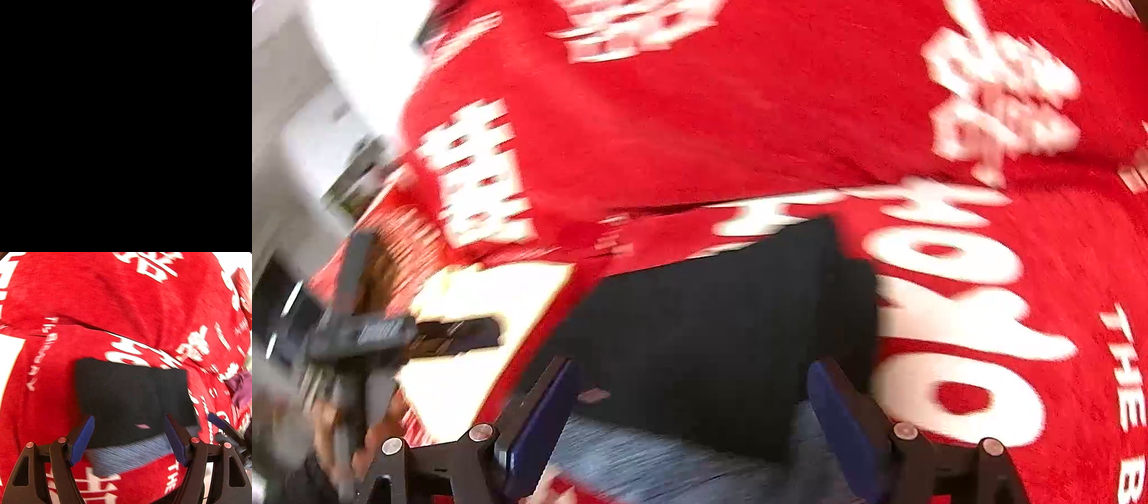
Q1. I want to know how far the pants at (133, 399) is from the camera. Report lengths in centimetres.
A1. Approx. 20.7 centimetres.

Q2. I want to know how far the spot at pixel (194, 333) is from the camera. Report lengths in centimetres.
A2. Approx. 41.0 centimetres.

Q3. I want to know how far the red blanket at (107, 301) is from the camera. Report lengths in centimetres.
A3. Approx. 27.5 centimetres.

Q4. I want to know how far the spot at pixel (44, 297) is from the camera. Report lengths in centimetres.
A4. Approx. 21.0 centimetres.

